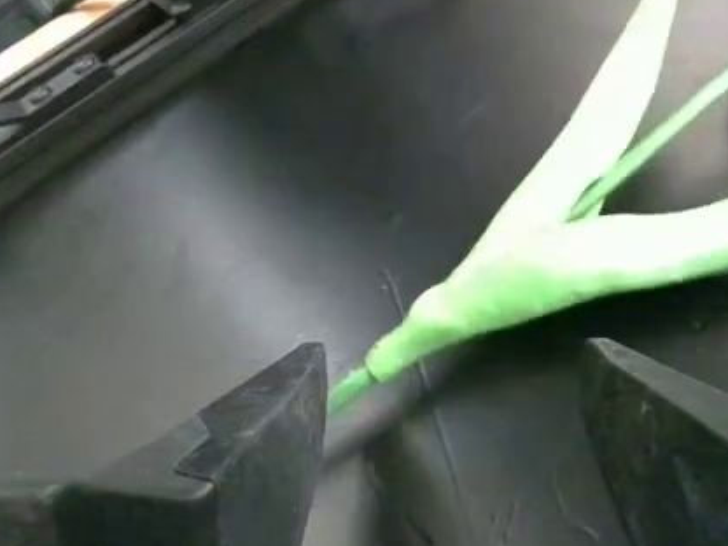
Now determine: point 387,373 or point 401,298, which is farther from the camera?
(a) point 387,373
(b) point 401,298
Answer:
b
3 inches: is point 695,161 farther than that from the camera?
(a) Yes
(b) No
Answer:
a
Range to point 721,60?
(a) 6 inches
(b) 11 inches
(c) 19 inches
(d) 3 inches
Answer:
a
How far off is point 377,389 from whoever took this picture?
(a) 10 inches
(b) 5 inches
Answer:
b
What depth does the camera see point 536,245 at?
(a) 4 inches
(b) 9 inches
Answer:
a
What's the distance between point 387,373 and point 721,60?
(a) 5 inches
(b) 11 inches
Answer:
a
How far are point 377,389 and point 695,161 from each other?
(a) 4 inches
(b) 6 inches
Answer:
a
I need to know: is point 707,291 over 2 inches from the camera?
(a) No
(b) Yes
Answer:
b
